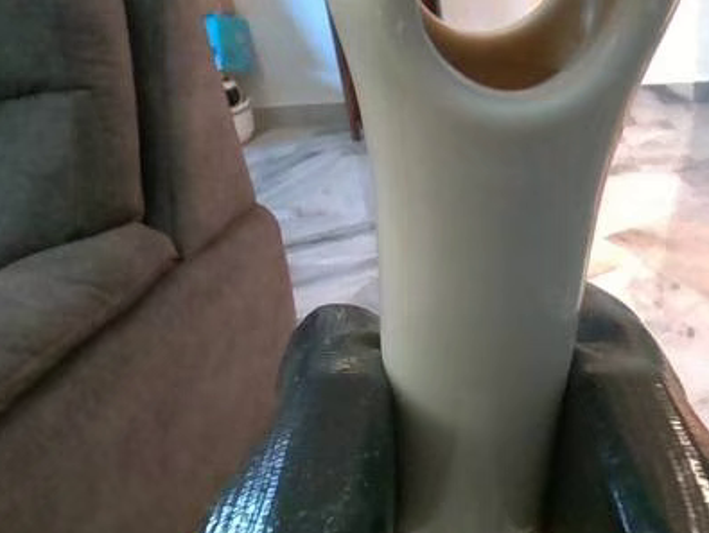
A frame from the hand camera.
Depth comparison of the point at x=462, y=214 and the point at x=175, y=413: the farther is the point at x=175, y=413.
Looking through the camera, the point at x=255, y=223 is about 42.9 inches away.
The estimated depth of the point at x=232, y=194 from the camera is 41.4 inches.
The depth of the point at x=101, y=257 is 34.4 inches.
The depth of the point at x=413, y=517 is 3.3 inches.
The camera is separated from the point at x=115, y=297 by 33.9 inches.
